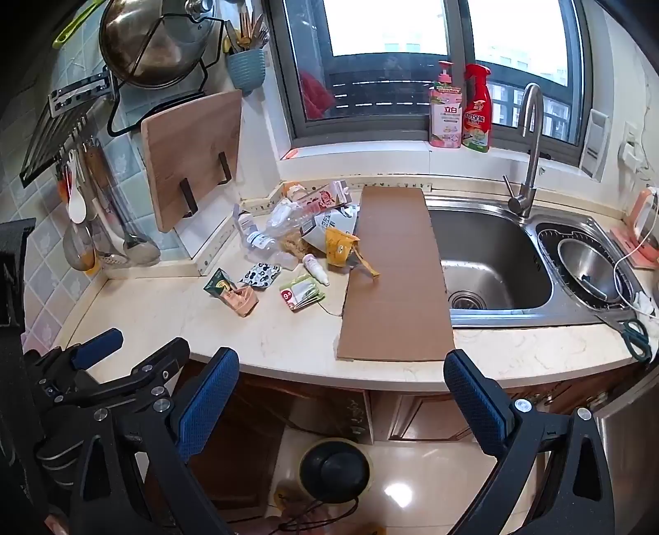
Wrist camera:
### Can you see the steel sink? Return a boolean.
True

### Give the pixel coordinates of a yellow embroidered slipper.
There isn't a yellow embroidered slipper in this view.

